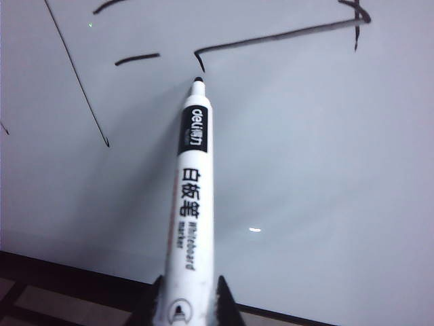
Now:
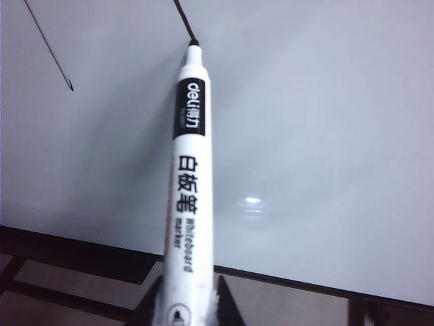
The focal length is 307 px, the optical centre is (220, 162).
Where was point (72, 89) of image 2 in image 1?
[106, 146]
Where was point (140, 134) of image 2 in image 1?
[162, 183]
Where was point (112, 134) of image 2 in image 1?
[136, 182]
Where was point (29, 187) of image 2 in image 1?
[52, 222]
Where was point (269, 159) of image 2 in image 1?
[274, 209]
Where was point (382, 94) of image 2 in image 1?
[366, 165]
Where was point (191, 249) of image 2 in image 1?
moved
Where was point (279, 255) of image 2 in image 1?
[281, 292]
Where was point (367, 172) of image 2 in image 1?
[358, 223]
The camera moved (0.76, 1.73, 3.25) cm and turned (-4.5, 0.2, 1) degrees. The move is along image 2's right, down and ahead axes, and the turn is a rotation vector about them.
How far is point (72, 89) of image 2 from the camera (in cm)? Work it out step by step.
In image 1: (106, 146)
Lens distortion: small
With the camera's turn undone = (106, 146) rotated by (4.5, -0.2, -1) degrees = (104, 124)
Disparity in y = 124 - 89 = 35 px
Pixels from centre = 124 - 162 = -38 px
Depth = (focal length * move down - pixels from centre * move ahead) / disparity = (307 * 1.73 - (-38) * 3.25) / 35 = (531.11 - (-123.5)) / 35 = 654.61 / 35 = 18.7 cm
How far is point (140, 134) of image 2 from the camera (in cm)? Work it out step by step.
In image 1: (162, 183)
Lens distortion: small
With the camera's turn undone = (162, 183) rotated by (4.5, -0.2, -1) degrees = (161, 160)
Disparity in y = 160 - 134 = 26 px
Pixels from centre = 160 - 162 = -2 px
Depth = (focal length * move down - pixels from centre * move ahead) / disparity = (307 * 1.73 - (-2) * 3.25) / 26 = (531.11 - (-6.5)) / 26 = 537.61 / 26 = 20.7 cm
